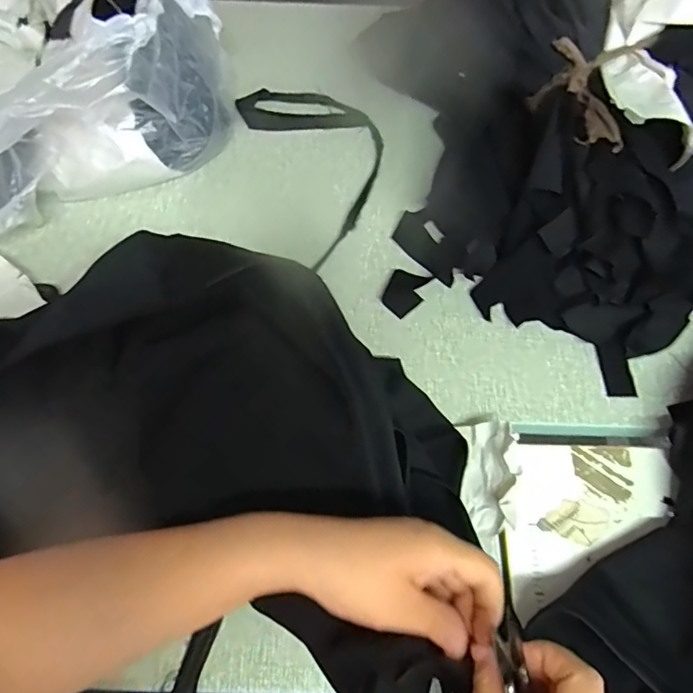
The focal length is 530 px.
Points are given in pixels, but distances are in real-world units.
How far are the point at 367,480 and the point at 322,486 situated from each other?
0.034 metres

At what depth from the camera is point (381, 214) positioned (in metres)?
0.566

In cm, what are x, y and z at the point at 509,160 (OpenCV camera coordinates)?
(16.0, -18.3, 51.7)

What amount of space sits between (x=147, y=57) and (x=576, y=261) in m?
0.431

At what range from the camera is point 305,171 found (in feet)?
1.957

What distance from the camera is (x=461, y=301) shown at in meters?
0.520

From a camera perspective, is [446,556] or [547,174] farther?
[547,174]

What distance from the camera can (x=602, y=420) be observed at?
0.465 metres

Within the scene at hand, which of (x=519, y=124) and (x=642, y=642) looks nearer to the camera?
(x=642, y=642)

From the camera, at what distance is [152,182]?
56.1cm

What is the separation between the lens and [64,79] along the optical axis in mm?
432

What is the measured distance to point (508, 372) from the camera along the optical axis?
0.486m

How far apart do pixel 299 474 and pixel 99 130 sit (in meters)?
0.379

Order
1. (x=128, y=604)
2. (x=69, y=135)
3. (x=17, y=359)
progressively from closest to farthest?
1. (x=128, y=604)
2. (x=17, y=359)
3. (x=69, y=135)

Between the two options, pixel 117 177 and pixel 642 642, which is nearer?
pixel 642 642

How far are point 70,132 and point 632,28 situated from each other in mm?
529

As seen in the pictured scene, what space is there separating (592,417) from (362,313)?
0.228m

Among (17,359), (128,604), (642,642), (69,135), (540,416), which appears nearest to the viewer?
(128,604)

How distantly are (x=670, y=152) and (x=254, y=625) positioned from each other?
1.644 feet

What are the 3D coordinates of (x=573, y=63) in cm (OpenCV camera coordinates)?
(19.5, -24.3, 45.1)

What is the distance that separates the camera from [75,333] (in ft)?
1.379

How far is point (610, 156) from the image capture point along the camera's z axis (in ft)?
1.425

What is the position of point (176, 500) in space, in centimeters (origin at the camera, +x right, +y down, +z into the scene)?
(-11.8, 10.7, 36.5)
